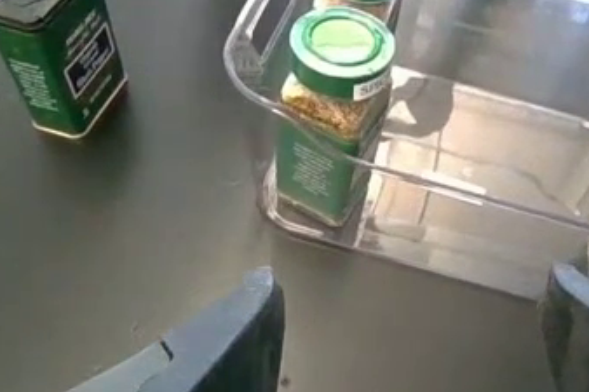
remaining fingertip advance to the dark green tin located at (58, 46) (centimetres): 19.0
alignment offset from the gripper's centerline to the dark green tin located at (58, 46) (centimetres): 16.0 left; 3.2 up
